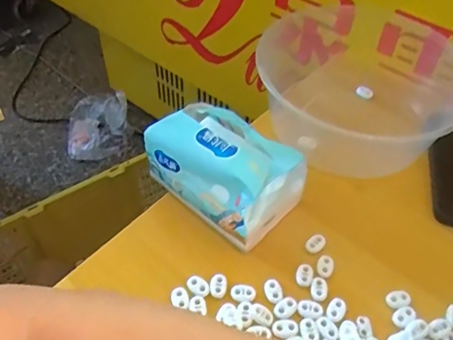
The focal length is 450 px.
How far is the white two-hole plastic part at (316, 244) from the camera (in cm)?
44.4
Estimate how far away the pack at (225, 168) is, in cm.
45.5
